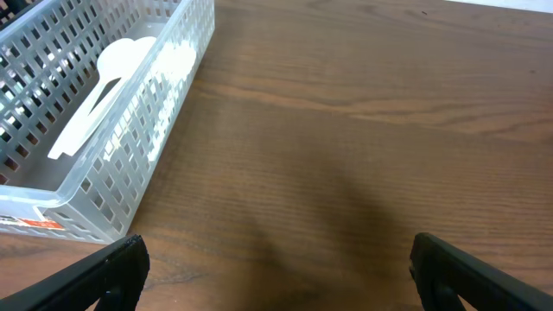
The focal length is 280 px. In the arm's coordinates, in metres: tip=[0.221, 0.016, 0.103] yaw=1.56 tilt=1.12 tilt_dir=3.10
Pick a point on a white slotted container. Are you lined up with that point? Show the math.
White slotted container: at (81, 189)
Going straight down, the gripper lands: below the picture
Error right in the picture ≈ -0.093 m
Error up in the picture ≈ 0.040 m
Picture right, in the arm's axes = (cos(yaw), sin(yaw)) = (cos(1.56), sin(1.56)) = (0.011, 1.000)
Picture up, in the arm's axes = (-sin(yaw), cos(yaw)) = (-1.000, 0.011)
Move = error right * picture right + error up * picture up = -0.093 * (0.011, 1.000) + 0.040 * (-1.000, 0.011) = (-0.041, -0.093) m
Goal = tip + move = (0.221, 0.016) + (-0.041, -0.093) = (0.180, -0.077) m
Length of the move = sqrt((-0.041)^2 + (-0.093)^2) = 0.102 m
Lined up (within 0.02 m)? 0.102 >= 0.02, so no
